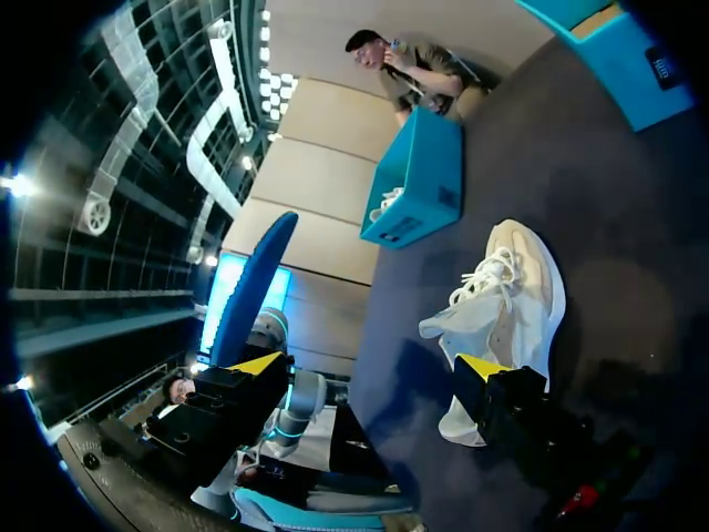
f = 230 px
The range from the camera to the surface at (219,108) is 11 feet.
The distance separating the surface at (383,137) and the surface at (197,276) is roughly 18 feet.
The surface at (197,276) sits 16 feet from the camera.
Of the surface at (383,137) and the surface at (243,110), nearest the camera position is the surface at (383,137).
